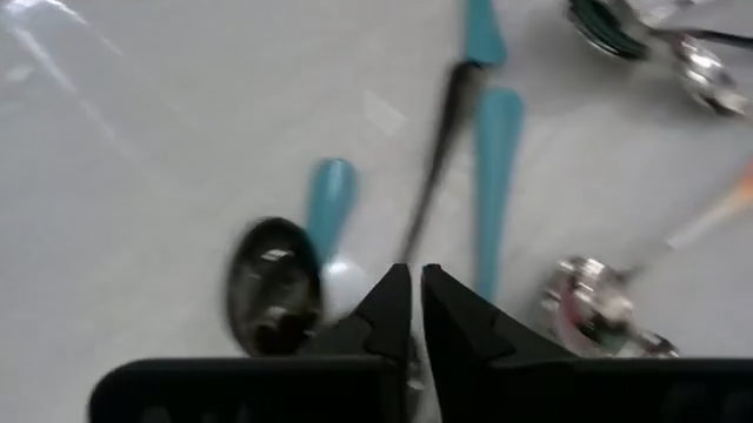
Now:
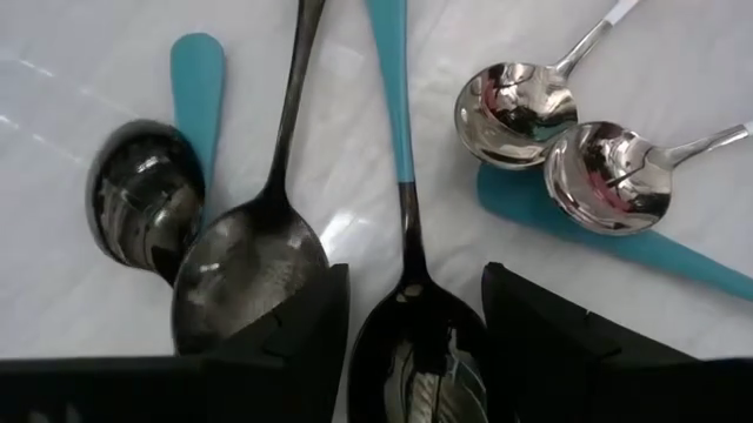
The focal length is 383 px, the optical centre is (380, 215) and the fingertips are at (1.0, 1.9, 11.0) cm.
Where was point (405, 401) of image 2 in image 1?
out of view
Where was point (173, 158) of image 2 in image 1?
[297, 253]
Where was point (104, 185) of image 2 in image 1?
[242, 264]
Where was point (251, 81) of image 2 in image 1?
[373, 208]
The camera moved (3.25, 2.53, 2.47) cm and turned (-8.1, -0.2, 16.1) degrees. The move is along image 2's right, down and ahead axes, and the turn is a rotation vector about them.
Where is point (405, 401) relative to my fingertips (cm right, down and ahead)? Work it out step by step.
Match in image 1: out of view, so can't triangulate
Estimated depth ~ 9.1 cm
Right of the camera = (x - centre x) * depth / focal length = (405 - 380) * 9.1 / 383 = 0.6 cm
Down from the camera = (y - centre y) * depth / focal length = (401 - 215) * 9.1 / 383 = 4.4 cm
From the fingertips = (right, down, depth) - fingertips = (0.6, 4.4, 9.1) - (1.0, 1.9, 11.0) = (-0.4, 2.5, -1.9) cm
Would the fingertips close on that exact spot? maybe
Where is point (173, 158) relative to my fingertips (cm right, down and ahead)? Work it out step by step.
Match in image 1: (297, 253)
Lens distortion: small
Without the rotation = (297, 253) rotated by (8.1, 0.2, -16.1) degrees = (305, 221)
Parallax in x = 305 - 173 = 132 px
Pixels from centre = 305 - 380 = -75 px
Depth = (focal length * move right - pixels from centre * move ahead) / parallax = (383 * 3.25 - (-75) * 2.47) / 132 = (1244.75 - (-185.25)) / 132 = 1430 / 132 = 10.8 cm
Right of the camera = (x - centre x) * depth / focal length = (173 - 380) * 10.8 / 383 = -5.8 cm
Down from the camera = (y - centre y) * depth / focal length = (158 - 215) * 10.8 / 383 = -1.6 cm
From the fingertips = (right, down, depth) - fingertips = (-5.8, -1.6, 10.8) - (1.0, 1.9, 11.0) = (-6.8, -3.5, -0.2) cm
Would the fingertips close on that exact spot? no
